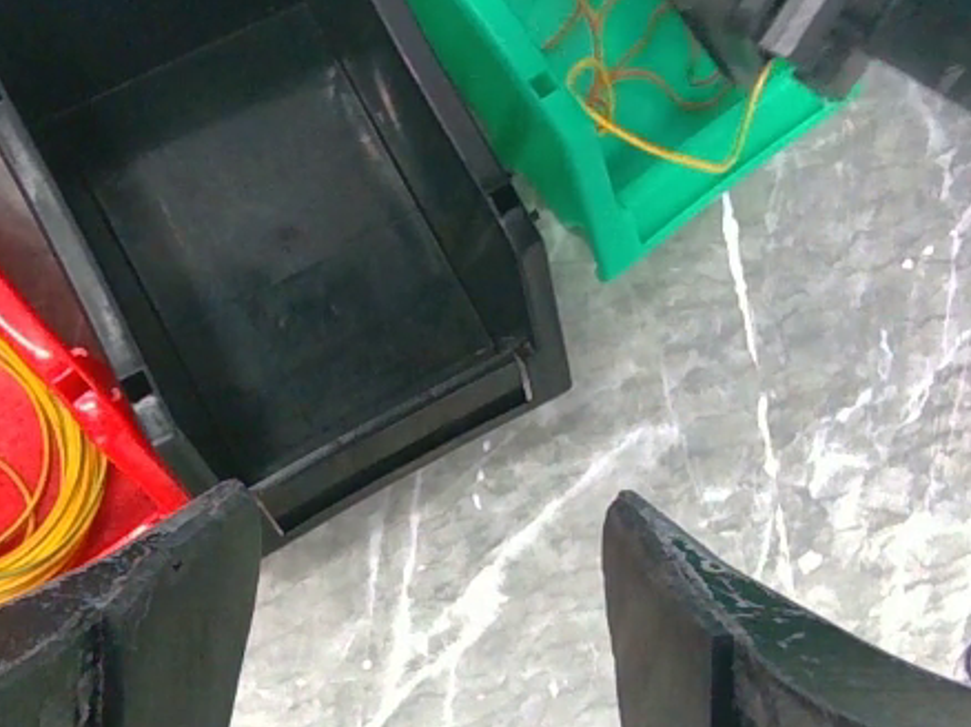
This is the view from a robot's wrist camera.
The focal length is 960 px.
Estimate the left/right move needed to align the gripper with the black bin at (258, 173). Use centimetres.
Estimate: 7.0 cm to the left.
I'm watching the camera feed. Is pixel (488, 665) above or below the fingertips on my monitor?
In the image, pixel (488, 665) is below the fingertips.
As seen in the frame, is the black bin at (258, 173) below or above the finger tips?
The black bin at (258, 173) appears above the finger tips in the frame.
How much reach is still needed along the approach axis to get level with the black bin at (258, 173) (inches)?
Still 7.6 in.
